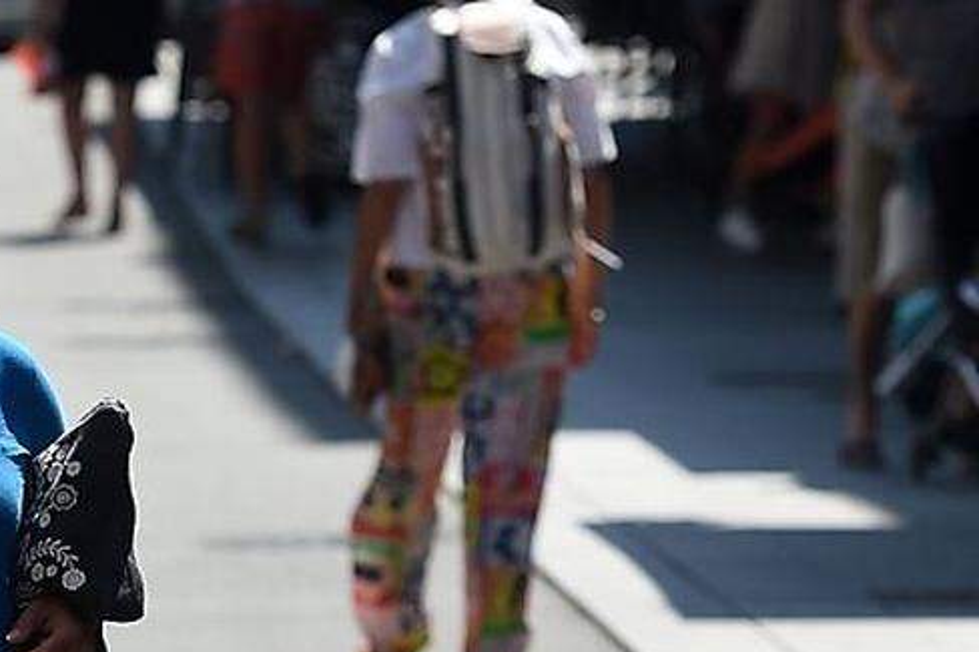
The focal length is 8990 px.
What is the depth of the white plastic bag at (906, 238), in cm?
2832.8
